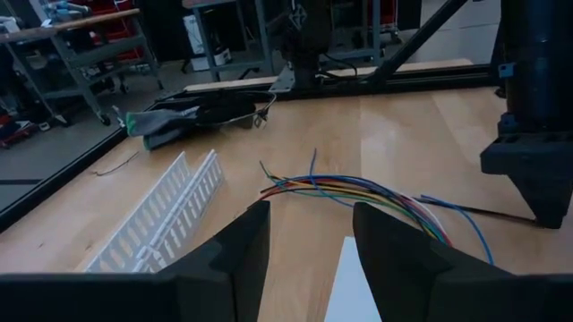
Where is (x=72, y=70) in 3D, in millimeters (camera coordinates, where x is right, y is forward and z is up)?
(-2103, 2786, 909)

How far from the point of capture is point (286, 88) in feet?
2.047

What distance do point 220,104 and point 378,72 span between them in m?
0.306

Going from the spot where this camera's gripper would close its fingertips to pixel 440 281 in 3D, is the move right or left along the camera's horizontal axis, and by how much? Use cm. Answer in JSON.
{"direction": "right", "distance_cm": 2.0}

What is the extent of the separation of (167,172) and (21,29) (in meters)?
3.702

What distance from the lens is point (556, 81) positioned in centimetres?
21.3

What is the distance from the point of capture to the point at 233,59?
11.564 feet

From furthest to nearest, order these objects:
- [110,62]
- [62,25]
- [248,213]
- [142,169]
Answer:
[110,62] → [62,25] → [142,169] → [248,213]

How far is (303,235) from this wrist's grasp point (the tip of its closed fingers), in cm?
19.9

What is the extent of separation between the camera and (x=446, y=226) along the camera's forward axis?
28.1cm

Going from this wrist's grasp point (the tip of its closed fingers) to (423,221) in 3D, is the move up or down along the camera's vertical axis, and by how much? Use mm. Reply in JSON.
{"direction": "down", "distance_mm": 39}

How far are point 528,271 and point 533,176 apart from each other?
0.093 metres

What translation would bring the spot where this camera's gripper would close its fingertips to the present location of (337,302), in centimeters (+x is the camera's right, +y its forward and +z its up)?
(2.8, 11.8, -9.1)

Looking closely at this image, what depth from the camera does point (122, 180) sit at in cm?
45.2

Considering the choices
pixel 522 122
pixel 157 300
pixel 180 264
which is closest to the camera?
pixel 157 300

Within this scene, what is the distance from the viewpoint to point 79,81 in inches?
112.53

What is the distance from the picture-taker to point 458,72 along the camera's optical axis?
562 mm

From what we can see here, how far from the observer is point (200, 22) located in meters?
2.499

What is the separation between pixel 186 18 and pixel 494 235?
4.127m

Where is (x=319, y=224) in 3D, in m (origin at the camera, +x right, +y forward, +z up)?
(0.033, 0.311, -0.065)

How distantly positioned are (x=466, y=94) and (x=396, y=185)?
0.995ft

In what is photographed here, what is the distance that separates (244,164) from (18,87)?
380.6 cm

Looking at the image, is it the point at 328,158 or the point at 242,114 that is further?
the point at 242,114

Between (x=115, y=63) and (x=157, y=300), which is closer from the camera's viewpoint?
(x=157, y=300)

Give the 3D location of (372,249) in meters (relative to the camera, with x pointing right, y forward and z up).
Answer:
(0.026, 0.088, -0.026)

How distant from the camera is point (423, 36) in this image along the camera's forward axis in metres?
0.497

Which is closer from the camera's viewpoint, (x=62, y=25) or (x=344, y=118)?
(x=344, y=118)
